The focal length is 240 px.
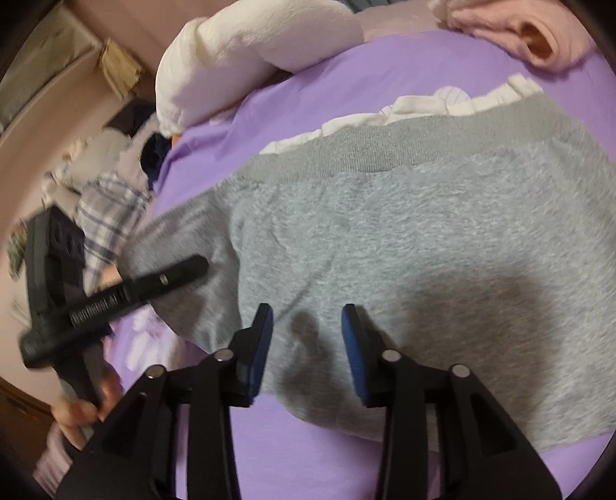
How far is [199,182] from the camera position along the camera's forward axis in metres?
0.40

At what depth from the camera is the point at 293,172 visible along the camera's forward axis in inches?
8.56

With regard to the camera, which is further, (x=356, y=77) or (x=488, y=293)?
(x=356, y=77)

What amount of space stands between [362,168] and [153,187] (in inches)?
24.31

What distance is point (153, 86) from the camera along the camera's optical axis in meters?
1.02

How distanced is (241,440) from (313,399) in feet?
0.25

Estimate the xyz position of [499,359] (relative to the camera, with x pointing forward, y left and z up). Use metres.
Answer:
(0.076, -0.090, -0.051)

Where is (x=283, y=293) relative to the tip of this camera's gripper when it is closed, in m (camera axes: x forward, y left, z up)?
(0.033, 0.018, 0.008)

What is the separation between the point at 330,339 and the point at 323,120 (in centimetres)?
25.6

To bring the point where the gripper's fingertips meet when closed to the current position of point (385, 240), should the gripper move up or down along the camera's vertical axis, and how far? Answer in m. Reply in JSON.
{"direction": "up", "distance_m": 0.043}

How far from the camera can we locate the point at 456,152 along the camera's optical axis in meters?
0.14

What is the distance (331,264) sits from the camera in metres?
0.15

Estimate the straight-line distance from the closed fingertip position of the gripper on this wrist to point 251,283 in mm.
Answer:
67

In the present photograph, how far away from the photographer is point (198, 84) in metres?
0.28

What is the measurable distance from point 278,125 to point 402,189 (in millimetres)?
240

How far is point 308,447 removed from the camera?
0.353ft

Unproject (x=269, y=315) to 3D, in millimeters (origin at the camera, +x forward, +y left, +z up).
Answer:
(110, 19, -30)

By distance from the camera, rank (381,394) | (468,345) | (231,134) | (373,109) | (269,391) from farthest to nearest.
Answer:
1. (231,134)
2. (373,109)
3. (269,391)
4. (468,345)
5. (381,394)

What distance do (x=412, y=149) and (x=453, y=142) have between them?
0.110 ft

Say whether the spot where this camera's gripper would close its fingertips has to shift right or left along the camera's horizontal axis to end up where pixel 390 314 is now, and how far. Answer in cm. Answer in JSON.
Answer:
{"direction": "right", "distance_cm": 4.0}

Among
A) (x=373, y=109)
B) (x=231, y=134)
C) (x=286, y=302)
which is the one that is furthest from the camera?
(x=231, y=134)

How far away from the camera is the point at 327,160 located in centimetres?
19.1

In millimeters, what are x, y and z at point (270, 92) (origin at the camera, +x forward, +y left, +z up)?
(299, 58, 242)

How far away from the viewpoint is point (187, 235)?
0.18m

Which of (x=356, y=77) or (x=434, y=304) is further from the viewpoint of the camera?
(x=356, y=77)

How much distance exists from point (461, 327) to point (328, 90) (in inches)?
11.94

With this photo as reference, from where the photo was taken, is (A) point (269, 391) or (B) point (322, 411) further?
(A) point (269, 391)
